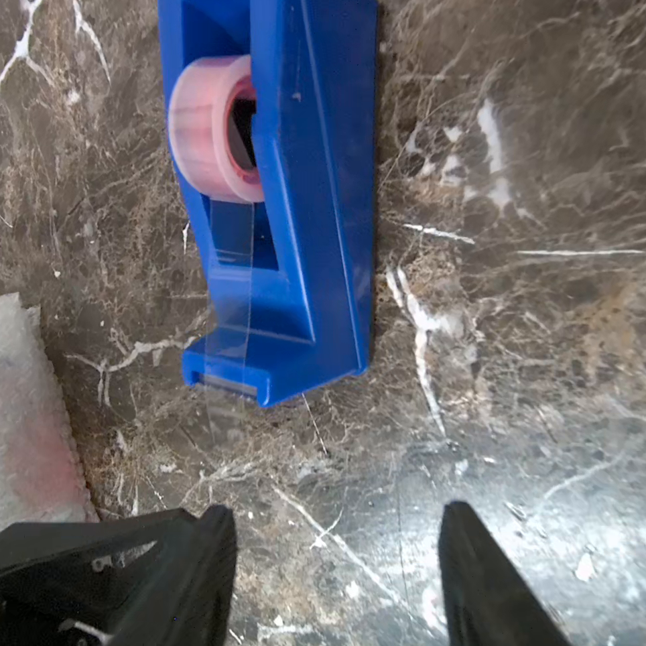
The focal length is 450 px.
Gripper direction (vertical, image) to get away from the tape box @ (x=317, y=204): down.
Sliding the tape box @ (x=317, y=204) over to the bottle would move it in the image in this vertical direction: down.
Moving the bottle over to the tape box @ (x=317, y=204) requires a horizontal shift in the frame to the right.
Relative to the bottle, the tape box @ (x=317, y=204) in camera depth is closer.
